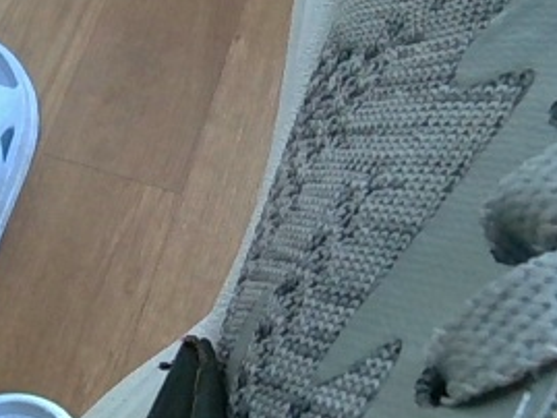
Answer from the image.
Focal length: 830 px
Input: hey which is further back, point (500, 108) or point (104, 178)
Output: point (104, 178)
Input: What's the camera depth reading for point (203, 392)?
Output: 8.6 centimetres
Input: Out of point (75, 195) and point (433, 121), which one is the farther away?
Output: point (75, 195)
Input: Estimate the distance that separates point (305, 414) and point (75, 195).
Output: 50.4 centimetres
